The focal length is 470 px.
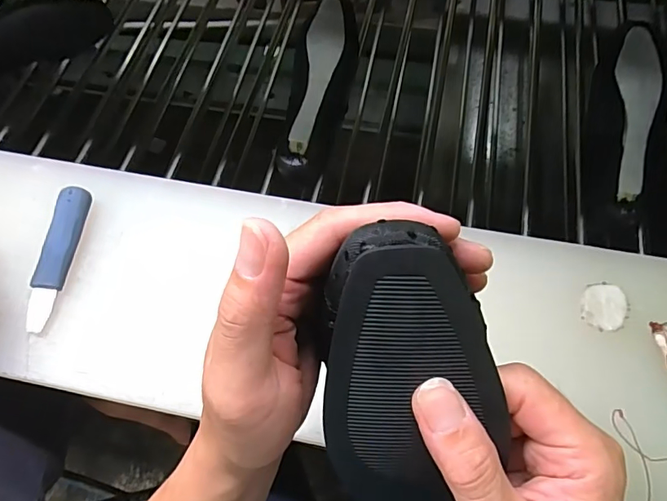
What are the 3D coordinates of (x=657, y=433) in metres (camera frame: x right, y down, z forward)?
(0.270, 0.153, 0.387)

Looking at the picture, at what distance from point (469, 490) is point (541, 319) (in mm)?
311

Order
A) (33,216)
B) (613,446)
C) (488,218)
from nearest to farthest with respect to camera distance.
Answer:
(613,446) → (33,216) → (488,218)

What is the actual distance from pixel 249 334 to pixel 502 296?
14.05 inches

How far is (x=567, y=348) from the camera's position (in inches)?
17.10

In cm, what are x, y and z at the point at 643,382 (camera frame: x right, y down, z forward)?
(27.1, 11.5, 40.7)

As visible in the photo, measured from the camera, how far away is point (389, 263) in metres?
0.179

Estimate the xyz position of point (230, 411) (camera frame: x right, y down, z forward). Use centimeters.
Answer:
(-3.9, 6.1, 17.5)

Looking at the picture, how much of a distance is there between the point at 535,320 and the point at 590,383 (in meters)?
0.071

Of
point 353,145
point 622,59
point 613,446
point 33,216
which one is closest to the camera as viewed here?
point 613,446

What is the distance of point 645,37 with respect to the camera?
56.7cm

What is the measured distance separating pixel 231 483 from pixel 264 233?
138mm

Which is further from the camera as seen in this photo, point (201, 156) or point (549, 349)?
point (201, 156)

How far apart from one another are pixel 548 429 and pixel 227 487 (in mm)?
150

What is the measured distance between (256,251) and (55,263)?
393 mm

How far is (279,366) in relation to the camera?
0.630 ft

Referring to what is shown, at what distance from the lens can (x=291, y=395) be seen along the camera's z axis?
0.636 feet

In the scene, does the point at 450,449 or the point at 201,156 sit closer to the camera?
the point at 450,449

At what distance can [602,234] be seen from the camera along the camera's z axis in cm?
53.7

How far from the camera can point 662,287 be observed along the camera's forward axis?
450 mm

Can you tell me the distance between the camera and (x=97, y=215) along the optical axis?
1.659 ft

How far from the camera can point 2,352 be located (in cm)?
43.5

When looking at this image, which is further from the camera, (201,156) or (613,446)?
(201,156)
